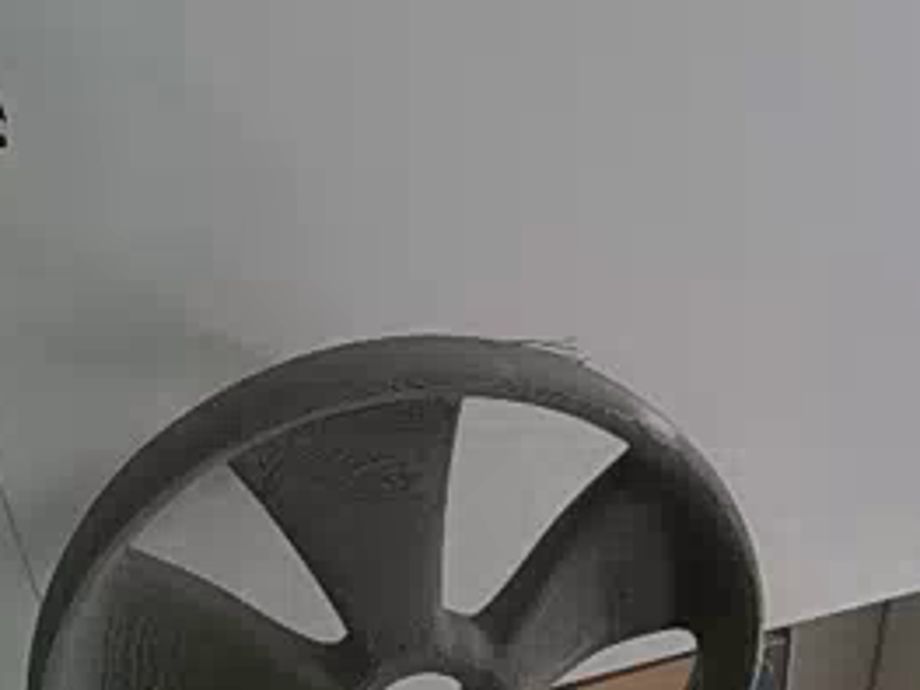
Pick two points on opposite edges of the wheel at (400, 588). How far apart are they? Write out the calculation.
Real size ≈ 26.4 cm
Edges: (50, 588), (757, 588)
Apparent size = 757 - 50 = 707 px
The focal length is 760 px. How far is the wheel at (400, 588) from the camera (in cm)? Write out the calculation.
Distance = focal length × real size / apparent size = 760 × 26.4 / 707 = 28.4 cm
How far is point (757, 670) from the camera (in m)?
0.313
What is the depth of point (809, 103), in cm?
50.1
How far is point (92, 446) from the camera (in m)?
0.481
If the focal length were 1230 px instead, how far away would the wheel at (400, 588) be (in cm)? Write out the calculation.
Distance = focal length × real size / apparent size = 1230 × 26.4 / 707 = 45.9 cm
